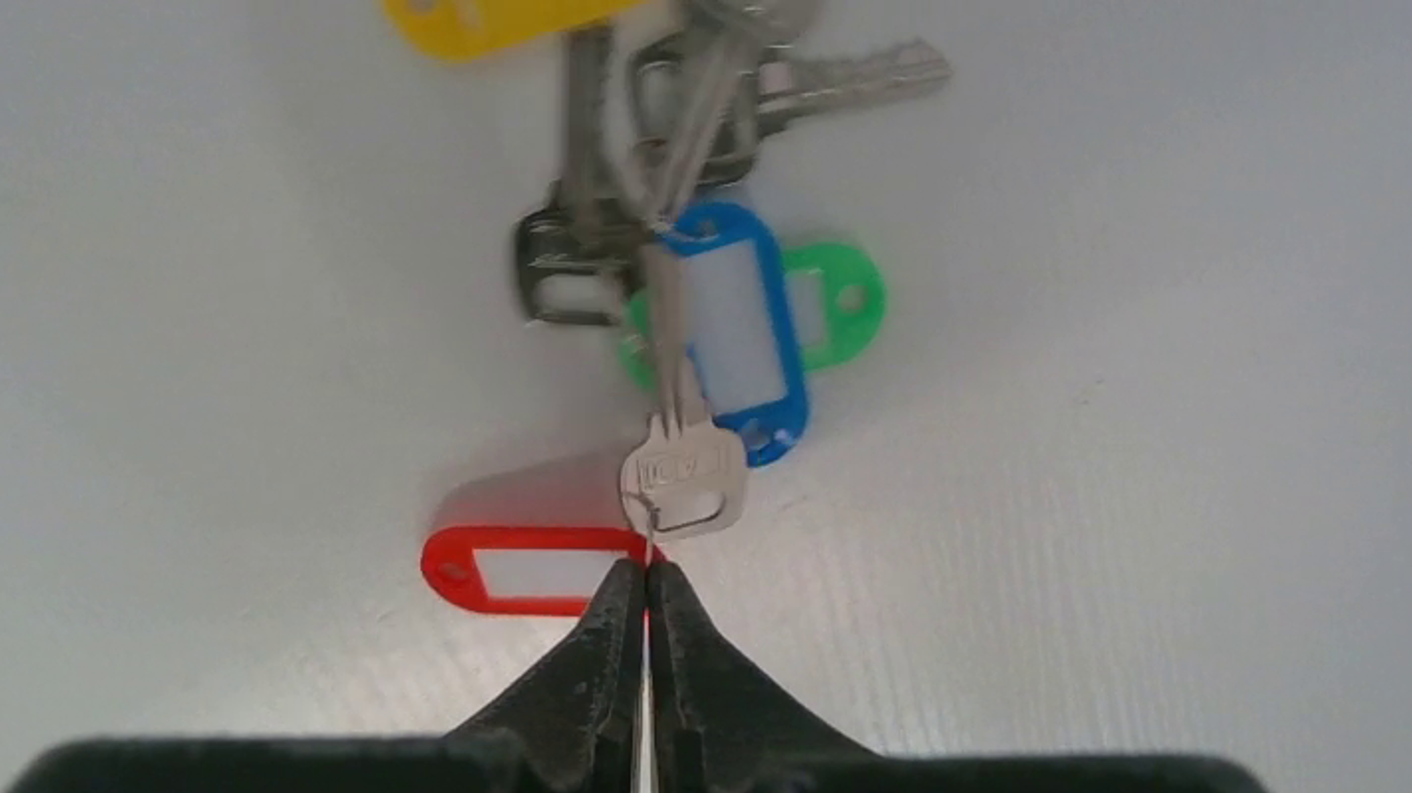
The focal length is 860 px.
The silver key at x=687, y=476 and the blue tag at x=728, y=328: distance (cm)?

3 cm

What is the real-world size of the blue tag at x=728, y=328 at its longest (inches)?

2 in end to end.

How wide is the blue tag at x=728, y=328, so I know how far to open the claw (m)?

Approximately 0.02 m.

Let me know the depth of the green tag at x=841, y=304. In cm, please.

It's roughly 16 cm from the lens.

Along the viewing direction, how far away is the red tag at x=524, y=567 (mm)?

Around 167 mm.

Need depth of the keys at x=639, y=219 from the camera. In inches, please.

The keys at x=639, y=219 sits about 6 in away.

